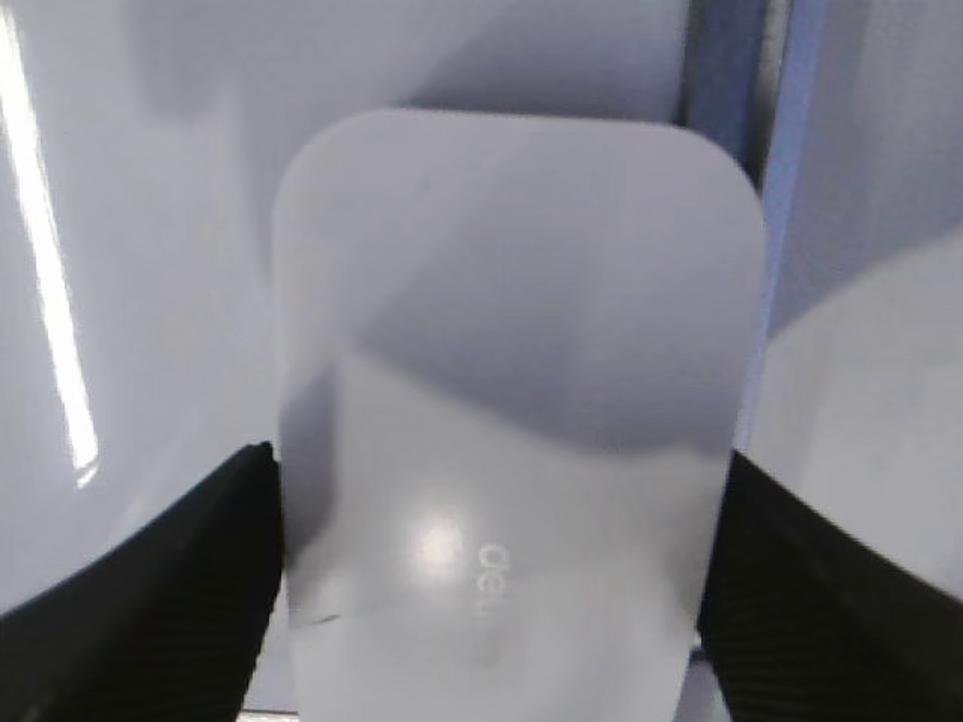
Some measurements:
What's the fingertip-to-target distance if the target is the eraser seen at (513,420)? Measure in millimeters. 27mm
